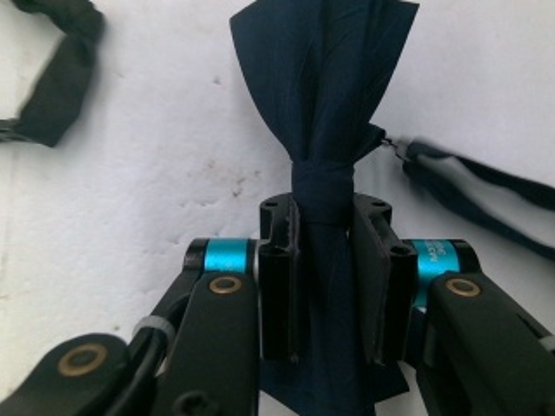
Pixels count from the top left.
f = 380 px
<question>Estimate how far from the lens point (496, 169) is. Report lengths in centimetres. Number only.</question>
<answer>11.8</answer>
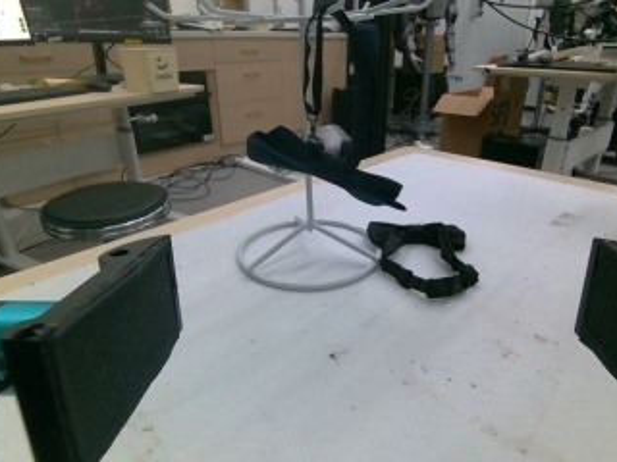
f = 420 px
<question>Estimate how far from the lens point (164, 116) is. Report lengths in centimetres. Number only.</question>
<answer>268.1</answer>
